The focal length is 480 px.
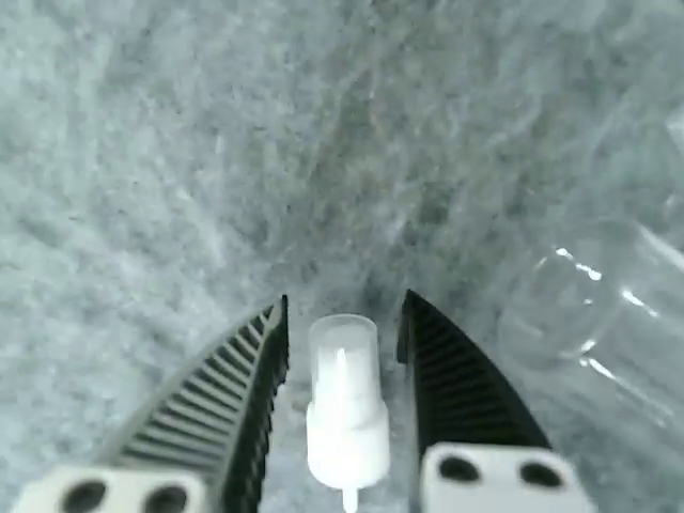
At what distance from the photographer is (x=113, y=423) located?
14.4 centimetres

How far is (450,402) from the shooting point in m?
0.092

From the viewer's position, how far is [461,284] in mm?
124

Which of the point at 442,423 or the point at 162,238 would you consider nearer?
the point at 442,423

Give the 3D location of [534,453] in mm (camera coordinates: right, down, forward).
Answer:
(32, 32, 79)

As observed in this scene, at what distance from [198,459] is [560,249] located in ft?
0.310

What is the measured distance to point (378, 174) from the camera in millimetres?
118

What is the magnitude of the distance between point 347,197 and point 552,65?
5.5 cm

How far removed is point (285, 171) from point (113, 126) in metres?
0.044

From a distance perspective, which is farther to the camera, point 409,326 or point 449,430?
point 409,326

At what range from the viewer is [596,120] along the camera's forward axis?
111 millimetres

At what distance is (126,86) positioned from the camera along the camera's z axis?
116mm

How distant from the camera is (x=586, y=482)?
13.8 cm

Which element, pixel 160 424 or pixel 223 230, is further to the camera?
pixel 223 230

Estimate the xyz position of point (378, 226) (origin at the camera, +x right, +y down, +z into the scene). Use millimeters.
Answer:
(10, -9, 121)

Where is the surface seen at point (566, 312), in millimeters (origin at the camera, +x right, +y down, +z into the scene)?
(58, 13, 124)

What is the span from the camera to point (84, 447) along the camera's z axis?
147 millimetres

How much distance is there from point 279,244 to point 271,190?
0.014 meters

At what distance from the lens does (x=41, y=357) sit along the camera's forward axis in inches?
5.48

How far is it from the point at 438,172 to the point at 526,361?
0.184 feet

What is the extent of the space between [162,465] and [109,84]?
8.9 cm
